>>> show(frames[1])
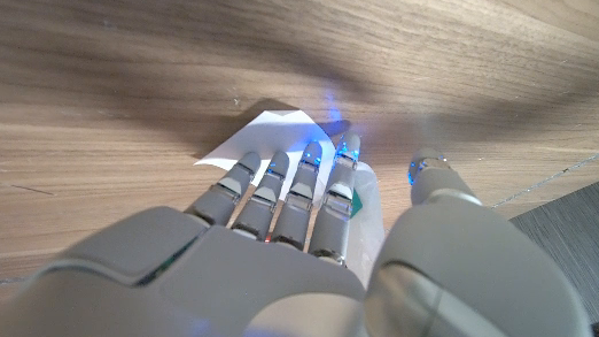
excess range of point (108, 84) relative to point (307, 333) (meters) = 0.049
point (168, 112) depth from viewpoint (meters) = 0.115
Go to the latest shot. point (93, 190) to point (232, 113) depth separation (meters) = 0.025
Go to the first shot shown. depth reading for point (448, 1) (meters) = 0.098
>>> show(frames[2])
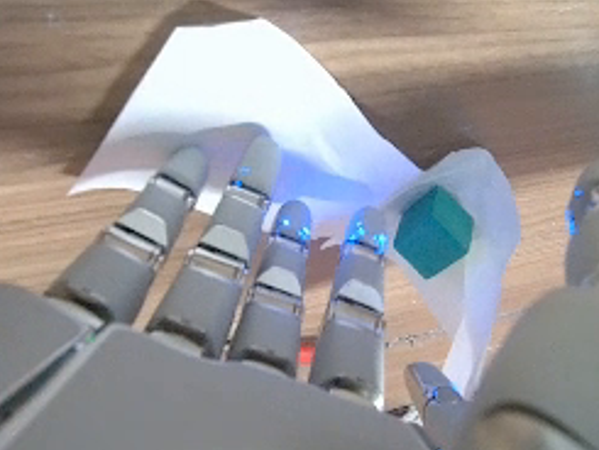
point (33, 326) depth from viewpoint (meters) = 0.070
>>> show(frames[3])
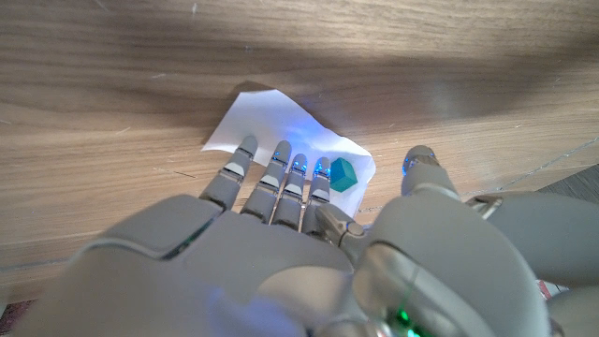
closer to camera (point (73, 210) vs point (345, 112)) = point (345, 112)
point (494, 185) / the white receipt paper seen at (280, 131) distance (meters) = 0.380
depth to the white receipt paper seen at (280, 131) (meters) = 0.145
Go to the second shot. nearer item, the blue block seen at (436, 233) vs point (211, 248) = point (211, 248)
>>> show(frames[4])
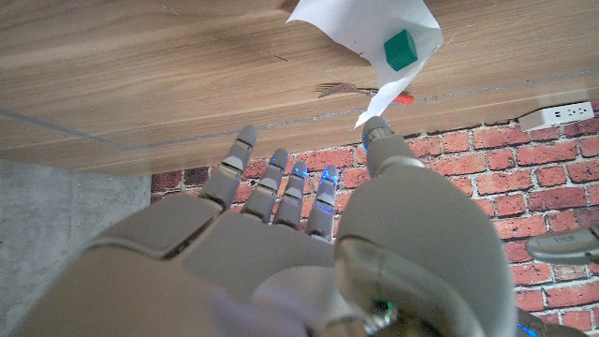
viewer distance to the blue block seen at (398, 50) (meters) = 0.237
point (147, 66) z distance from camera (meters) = 0.230
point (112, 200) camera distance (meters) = 0.647
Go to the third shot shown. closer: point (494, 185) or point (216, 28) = point (216, 28)
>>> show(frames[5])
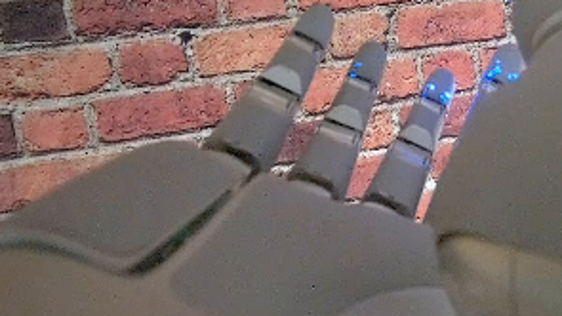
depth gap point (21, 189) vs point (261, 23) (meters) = 0.106
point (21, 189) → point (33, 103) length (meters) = 0.115
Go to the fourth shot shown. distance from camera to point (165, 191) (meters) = 0.703
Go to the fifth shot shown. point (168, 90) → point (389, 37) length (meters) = 0.328
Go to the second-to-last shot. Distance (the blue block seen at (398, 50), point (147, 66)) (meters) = 0.282
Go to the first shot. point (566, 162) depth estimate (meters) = 0.239
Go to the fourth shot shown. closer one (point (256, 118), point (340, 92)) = point (340, 92)
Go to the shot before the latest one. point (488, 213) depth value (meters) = 0.657
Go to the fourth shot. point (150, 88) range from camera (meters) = 0.266
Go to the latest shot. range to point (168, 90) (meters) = 0.686
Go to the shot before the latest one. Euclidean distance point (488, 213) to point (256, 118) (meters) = 0.753
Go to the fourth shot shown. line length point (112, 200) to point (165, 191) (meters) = 0.139
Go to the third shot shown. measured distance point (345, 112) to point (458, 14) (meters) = 0.076
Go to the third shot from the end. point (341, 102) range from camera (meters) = 0.142
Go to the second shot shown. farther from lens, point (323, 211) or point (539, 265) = point (539, 265)
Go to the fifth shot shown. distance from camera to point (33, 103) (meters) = 0.717
